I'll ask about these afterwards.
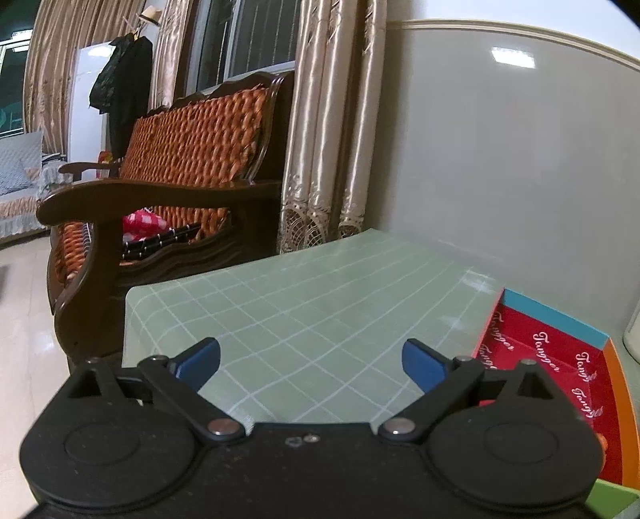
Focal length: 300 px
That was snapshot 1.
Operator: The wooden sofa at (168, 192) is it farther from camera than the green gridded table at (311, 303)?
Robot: Yep.
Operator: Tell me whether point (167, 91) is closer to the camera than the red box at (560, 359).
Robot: Nope.
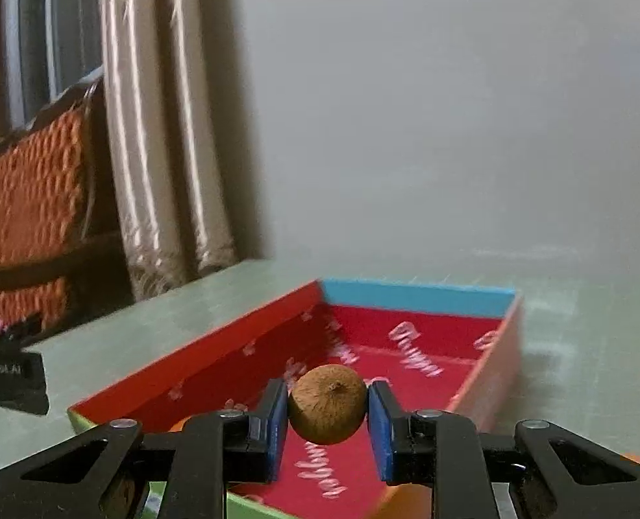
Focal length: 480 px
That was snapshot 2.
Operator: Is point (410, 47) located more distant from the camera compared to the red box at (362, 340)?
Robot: Yep.
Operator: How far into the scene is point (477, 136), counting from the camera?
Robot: Approximately 21.7 inches.
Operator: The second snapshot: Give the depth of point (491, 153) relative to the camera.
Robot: It's about 21.5 inches away.
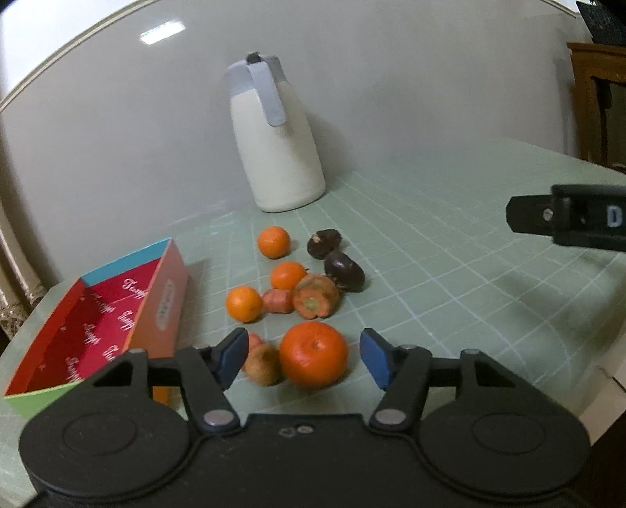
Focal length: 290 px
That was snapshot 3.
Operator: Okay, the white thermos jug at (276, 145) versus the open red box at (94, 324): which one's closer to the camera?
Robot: The closer one is the open red box.
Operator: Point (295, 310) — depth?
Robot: Depth: 9.6 inches.
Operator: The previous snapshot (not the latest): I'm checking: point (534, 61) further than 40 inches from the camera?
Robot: Nope.
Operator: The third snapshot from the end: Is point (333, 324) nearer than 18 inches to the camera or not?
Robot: Yep.
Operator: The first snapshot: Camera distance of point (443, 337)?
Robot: The camera is 11.6 inches from point (443, 337).
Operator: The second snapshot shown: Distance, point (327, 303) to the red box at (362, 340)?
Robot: About 1.6 inches.
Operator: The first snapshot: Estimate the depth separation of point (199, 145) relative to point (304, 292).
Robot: Point (199, 145) is 21.2 inches farther back.
